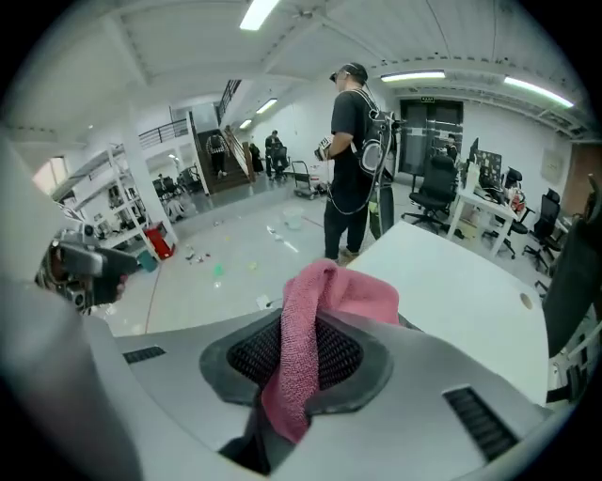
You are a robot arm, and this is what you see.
How far from the camera would you say the cloth near x=301, y=331 is in cm? Digits only.
8
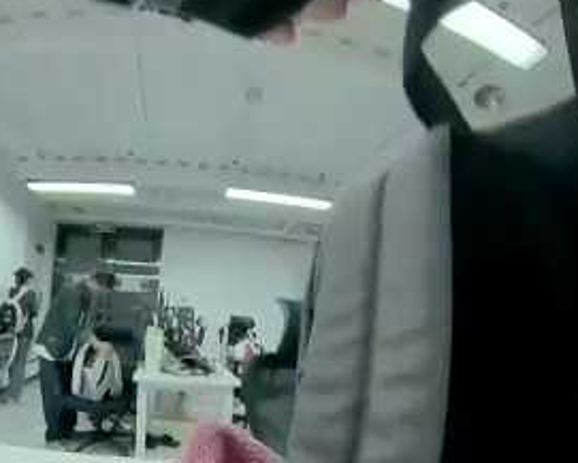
How far from the camera would you say the spot at pixel x=246, y=150 is in cm? Digits only.
353
